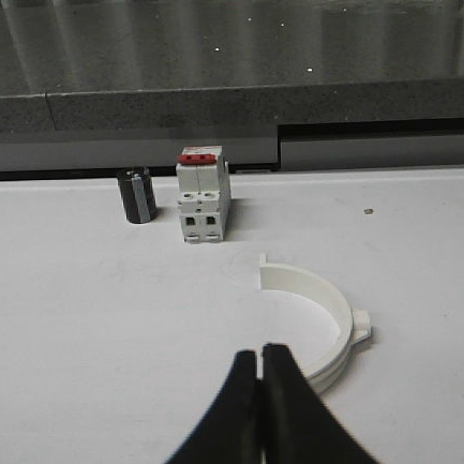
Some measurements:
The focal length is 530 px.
Estimate the distance between the fingertips and the small dark cylinder.
=> About 386 millimeters.
does the gripper need to shift left to line up with the red switch
(Y/N)
=> Y.
would 600 millimeters of forward travel leave the gripper short of the red switch
(Y/N)
=> N.
